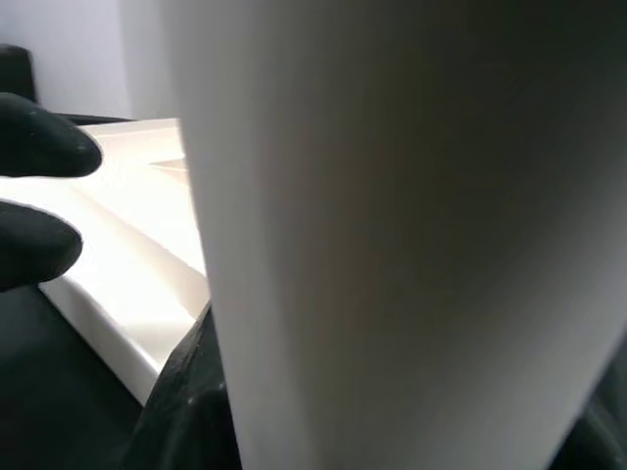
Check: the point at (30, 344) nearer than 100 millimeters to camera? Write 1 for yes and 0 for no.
0
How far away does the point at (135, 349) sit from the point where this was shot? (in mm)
152 millimeters
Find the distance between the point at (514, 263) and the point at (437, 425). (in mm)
27 millimeters
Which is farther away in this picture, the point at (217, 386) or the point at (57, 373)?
The point at (57, 373)
